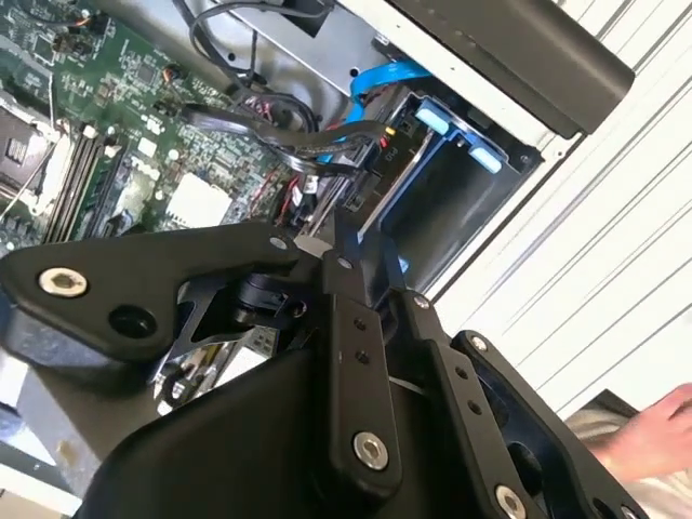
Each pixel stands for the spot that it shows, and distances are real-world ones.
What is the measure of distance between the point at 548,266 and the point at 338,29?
278 millimetres

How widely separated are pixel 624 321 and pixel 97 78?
513 mm

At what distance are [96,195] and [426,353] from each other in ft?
1.177

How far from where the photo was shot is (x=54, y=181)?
1.229 feet

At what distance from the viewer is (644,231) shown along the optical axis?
365 millimetres

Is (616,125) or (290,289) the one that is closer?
(290,289)

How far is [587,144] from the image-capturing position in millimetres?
340

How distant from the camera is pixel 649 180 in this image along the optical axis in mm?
346

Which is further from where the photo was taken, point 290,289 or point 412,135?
point 412,135

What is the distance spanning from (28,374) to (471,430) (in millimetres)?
74

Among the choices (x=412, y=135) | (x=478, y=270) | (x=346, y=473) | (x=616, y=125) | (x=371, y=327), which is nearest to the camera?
(x=346, y=473)

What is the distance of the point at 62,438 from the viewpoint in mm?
64

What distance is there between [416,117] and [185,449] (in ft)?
0.586

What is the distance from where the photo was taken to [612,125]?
13.07 inches

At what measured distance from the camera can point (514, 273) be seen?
0.395 metres

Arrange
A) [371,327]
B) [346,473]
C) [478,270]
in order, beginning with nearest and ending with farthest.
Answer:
[346,473] → [371,327] → [478,270]

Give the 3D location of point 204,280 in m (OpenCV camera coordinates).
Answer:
(-0.029, 0.005, 0.090)

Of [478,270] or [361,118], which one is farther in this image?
[478,270]

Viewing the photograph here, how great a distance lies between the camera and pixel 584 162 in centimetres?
34.6

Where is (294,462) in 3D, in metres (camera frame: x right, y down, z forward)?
(-0.008, 0.032, 0.066)

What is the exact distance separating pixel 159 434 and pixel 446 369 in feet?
0.189

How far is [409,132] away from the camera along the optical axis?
20.9cm

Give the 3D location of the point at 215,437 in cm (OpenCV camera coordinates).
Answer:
(-1.9, 2.7, 6.4)
